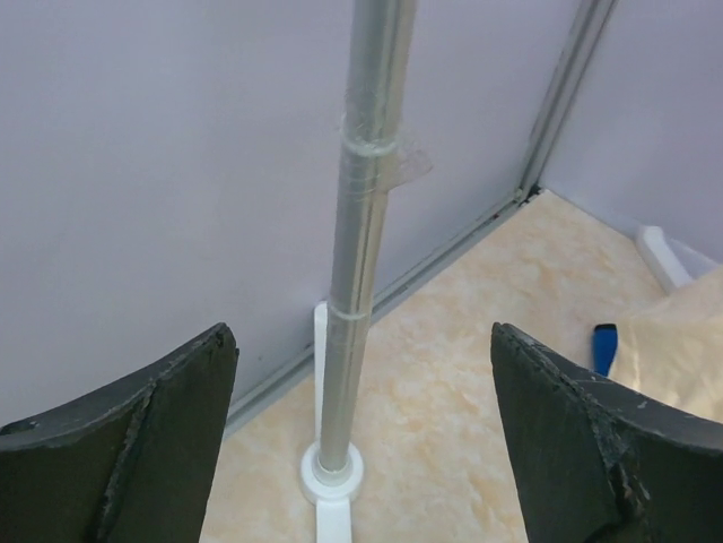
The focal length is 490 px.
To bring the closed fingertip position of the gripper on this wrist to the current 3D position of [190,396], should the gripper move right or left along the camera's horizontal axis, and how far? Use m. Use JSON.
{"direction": "left", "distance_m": 0.039}

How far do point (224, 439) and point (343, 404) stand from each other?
0.657 ft

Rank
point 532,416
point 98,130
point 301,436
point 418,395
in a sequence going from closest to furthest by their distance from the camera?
point 532,416 → point 98,130 → point 301,436 → point 418,395

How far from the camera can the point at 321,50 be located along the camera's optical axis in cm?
33.3

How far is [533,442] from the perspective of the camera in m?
0.11

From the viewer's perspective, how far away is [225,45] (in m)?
0.28

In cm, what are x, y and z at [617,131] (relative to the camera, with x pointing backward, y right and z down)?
(-66.4, 35.2, -19.2)

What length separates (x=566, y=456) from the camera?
0.301 feet

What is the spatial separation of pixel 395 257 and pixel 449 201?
0.10 m

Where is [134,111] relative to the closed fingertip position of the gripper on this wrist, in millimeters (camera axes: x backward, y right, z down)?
(-114, -123, -106)

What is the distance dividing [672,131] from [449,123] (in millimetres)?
322

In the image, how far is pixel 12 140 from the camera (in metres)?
0.23

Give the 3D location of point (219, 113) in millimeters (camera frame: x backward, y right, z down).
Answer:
(-305, -89, -99)

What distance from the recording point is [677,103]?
596mm

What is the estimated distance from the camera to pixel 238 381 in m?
0.51

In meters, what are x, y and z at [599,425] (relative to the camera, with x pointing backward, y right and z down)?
(-0.079, 0.039, 0.025)

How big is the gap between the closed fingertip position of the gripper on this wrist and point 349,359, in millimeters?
138

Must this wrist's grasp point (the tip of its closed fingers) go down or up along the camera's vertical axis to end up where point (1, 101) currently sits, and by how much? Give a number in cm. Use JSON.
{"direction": "up", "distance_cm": 9.5}

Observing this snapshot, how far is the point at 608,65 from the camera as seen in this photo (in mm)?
631

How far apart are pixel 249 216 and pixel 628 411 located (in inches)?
13.23

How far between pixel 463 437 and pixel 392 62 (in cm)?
41.1

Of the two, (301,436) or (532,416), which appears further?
(301,436)

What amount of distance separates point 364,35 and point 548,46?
1.724ft

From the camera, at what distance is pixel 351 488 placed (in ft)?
1.38

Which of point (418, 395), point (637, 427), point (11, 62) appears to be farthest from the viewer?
point (418, 395)

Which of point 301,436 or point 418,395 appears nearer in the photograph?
point 301,436

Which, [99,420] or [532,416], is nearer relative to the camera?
[99,420]
